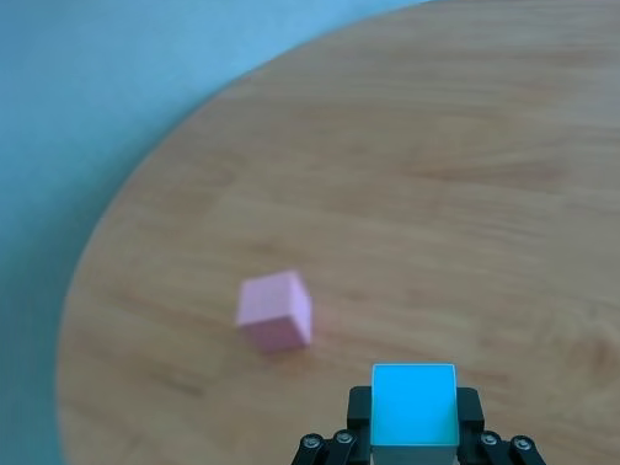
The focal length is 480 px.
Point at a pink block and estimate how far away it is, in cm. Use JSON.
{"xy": [276, 310], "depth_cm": 24.8}
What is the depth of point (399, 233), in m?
0.309
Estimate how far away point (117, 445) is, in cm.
25.0
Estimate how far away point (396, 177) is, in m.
0.344
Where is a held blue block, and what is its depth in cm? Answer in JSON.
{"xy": [413, 415], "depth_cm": 16.3}
